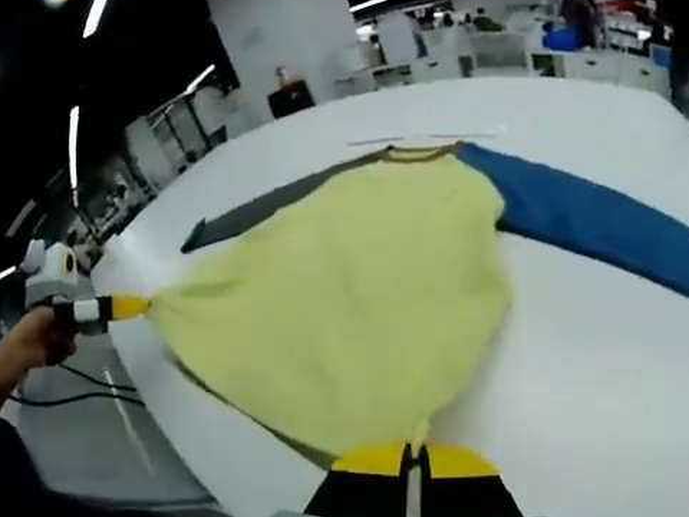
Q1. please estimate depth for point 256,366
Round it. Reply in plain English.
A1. Looking through the camera, point 256,366 is about 23 centimeters away.

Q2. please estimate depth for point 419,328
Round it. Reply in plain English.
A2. Looking through the camera, point 419,328 is about 19 centimeters away.

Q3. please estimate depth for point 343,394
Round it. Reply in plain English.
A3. Looking through the camera, point 343,394 is about 18 centimeters away.

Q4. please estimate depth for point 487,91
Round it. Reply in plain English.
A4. Looking through the camera, point 487,91 is about 66 centimeters away.

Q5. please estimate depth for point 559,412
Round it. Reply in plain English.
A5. Looking through the camera, point 559,412 is about 12 centimeters away.

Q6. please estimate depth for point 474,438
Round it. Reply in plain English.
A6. Looking through the camera, point 474,438 is about 13 centimeters away.

